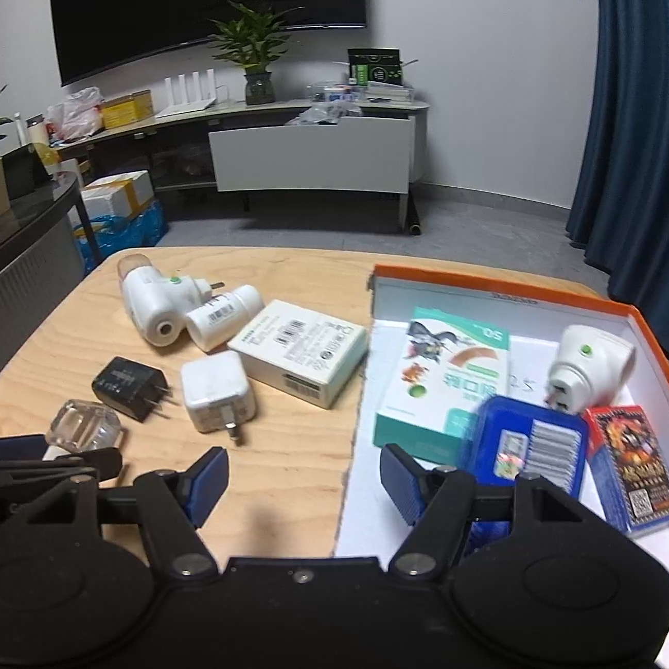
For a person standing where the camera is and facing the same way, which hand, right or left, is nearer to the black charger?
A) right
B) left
B
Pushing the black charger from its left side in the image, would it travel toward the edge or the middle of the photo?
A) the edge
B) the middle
B
